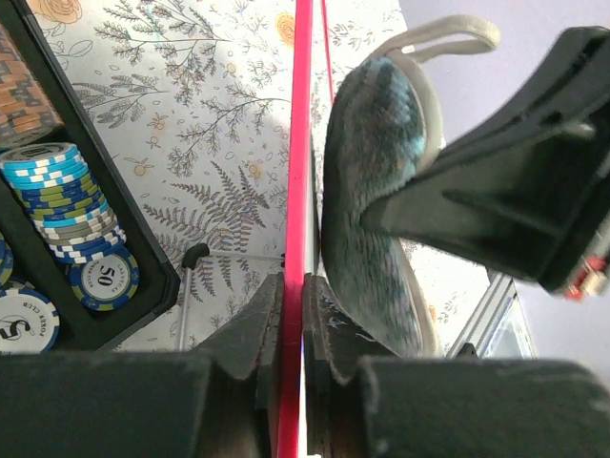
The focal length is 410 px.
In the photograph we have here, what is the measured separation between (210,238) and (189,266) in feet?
0.102

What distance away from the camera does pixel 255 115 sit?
38.9cm

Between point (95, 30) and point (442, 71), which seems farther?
point (442, 71)

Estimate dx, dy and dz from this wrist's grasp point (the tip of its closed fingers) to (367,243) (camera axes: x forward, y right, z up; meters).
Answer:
(0.023, 0.029, 0.014)

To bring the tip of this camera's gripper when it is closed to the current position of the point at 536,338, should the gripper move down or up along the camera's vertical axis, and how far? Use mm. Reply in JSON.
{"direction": "down", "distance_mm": 199}

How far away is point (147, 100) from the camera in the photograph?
1.040 feet

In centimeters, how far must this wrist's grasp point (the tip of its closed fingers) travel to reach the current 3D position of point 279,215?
25.2

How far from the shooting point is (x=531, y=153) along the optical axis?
0.511 ft

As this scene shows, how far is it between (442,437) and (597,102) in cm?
15.5

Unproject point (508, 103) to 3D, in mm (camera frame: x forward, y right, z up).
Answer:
(178, 89, 55)

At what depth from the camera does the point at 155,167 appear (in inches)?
12.46

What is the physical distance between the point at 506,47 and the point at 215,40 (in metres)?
0.450

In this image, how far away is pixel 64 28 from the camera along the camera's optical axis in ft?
0.921

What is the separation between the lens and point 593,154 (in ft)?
0.491

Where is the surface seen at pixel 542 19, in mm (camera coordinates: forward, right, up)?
(557, 324, 286)

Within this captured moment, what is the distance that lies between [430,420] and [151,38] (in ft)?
1.185

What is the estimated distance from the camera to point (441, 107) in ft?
2.270

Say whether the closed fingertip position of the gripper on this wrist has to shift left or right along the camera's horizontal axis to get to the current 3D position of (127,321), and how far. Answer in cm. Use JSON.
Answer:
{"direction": "left", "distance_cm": 10.3}

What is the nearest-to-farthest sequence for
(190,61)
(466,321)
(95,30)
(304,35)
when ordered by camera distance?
1. (304,35)
2. (95,30)
3. (190,61)
4. (466,321)

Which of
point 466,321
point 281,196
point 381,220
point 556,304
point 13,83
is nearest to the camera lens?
point 381,220

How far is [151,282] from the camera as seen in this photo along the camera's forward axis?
0.256 m

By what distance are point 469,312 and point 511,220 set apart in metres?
0.529

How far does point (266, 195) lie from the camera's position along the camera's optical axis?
38.9 centimetres

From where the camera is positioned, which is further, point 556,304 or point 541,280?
point 556,304

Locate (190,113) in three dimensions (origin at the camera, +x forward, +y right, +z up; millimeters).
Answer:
(341, -96, 96)

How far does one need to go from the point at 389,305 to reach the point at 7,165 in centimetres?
19.9
